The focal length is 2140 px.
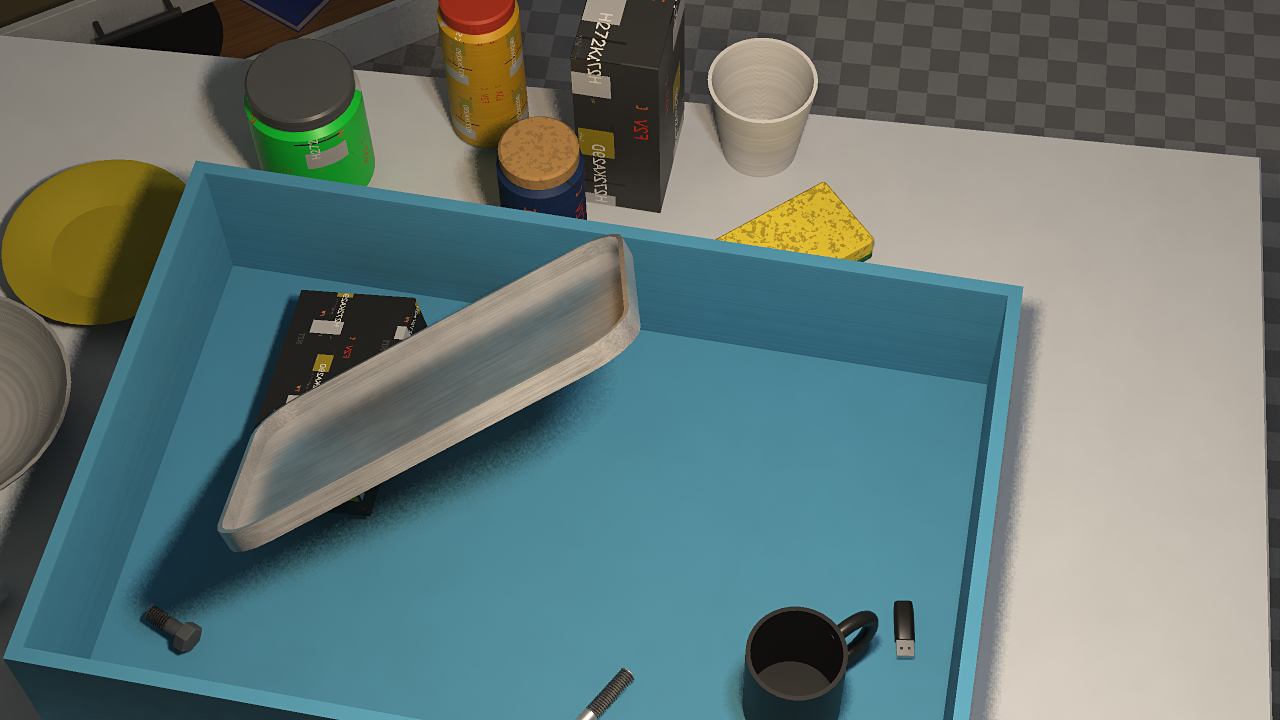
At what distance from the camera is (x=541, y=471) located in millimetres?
1548

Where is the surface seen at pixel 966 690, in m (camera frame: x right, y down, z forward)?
(0.202, 0.204, 1.326)

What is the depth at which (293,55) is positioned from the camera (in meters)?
1.62

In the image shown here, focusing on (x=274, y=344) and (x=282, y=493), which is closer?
(x=282, y=493)

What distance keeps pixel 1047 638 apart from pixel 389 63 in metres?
1.62

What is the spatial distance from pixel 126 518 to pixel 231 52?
4.362 ft

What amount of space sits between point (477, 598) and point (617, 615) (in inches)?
3.88

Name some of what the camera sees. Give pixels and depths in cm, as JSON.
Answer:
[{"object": "tray", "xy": [434, 390], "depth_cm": 140.8}, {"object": "cup", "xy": [761, 94], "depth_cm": 169.7}]

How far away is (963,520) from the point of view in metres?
1.52

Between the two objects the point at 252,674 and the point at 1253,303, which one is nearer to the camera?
the point at 252,674

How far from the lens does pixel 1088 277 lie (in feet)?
5.36

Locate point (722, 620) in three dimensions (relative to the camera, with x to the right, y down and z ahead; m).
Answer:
(0.057, 0.180, 1.483)

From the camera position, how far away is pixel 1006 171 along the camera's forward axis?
1689 millimetres

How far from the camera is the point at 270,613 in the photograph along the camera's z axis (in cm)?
149.1

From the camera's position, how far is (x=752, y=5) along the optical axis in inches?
113.96

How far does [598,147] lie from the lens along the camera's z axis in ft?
5.30

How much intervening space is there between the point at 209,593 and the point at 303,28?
1.38m

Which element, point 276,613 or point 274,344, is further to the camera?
point 274,344
